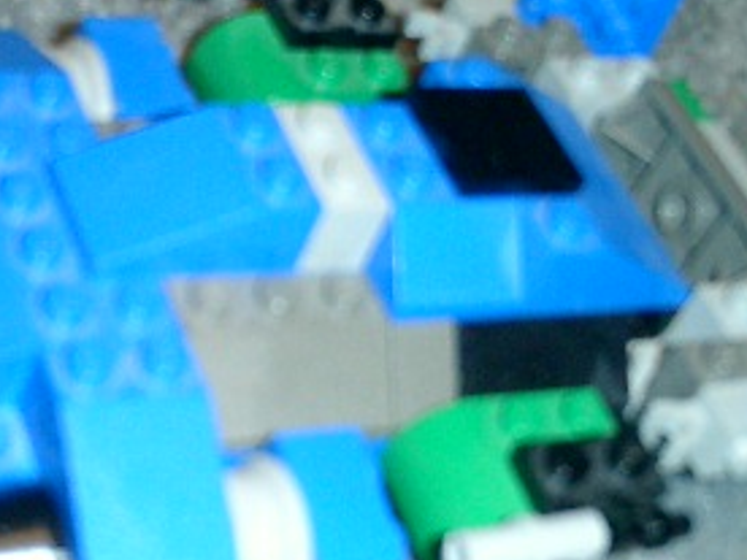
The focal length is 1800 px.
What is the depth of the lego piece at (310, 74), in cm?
23.3
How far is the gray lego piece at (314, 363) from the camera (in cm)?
19.5
